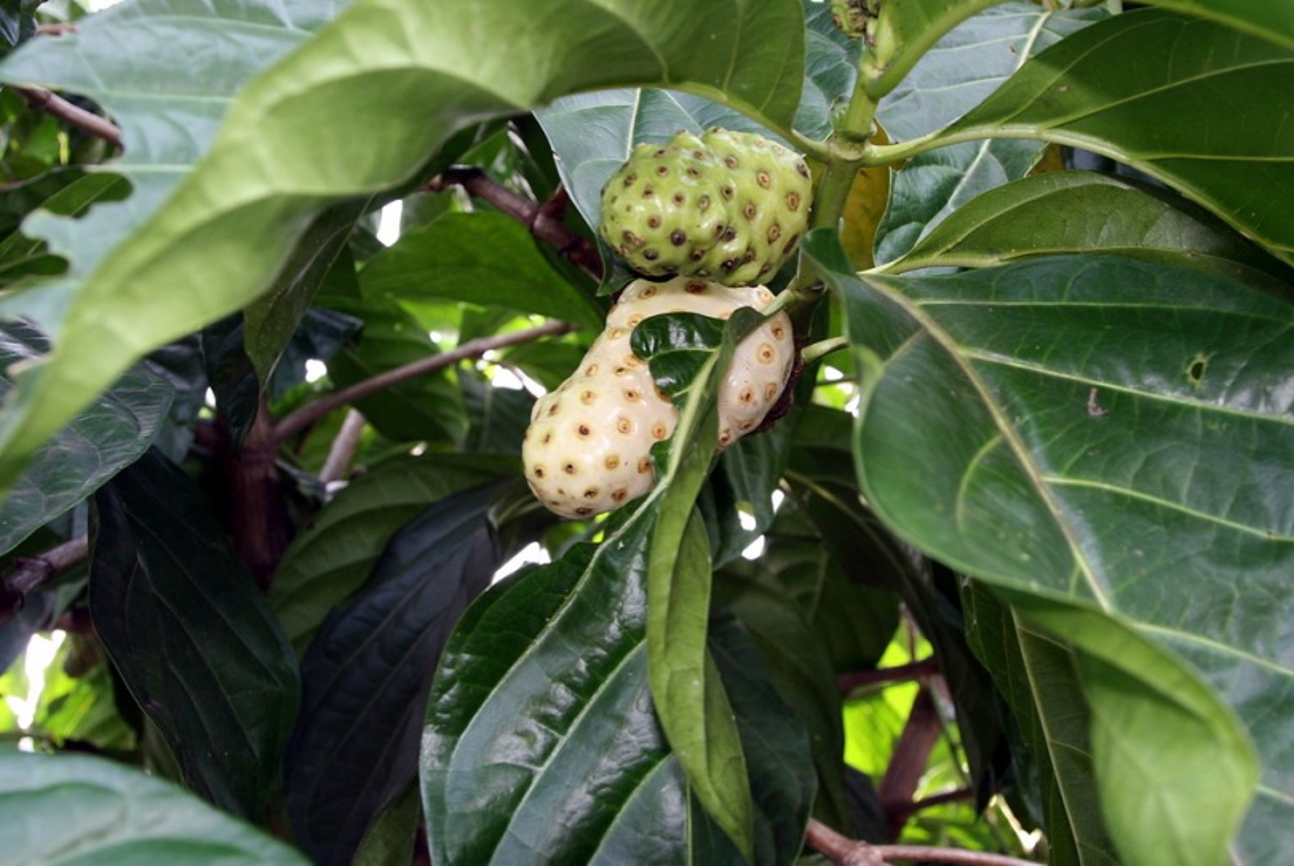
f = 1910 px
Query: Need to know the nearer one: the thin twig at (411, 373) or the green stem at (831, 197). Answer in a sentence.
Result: Of the thin twig at (411, 373) and the green stem at (831, 197), the camera is closer to the green stem.
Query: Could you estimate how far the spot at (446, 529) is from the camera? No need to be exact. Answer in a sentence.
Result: Looking through the camera, the spot at (446, 529) is about 87 cm away.
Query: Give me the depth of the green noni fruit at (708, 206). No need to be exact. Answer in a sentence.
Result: The depth of the green noni fruit at (708, 206) is 57 cm.
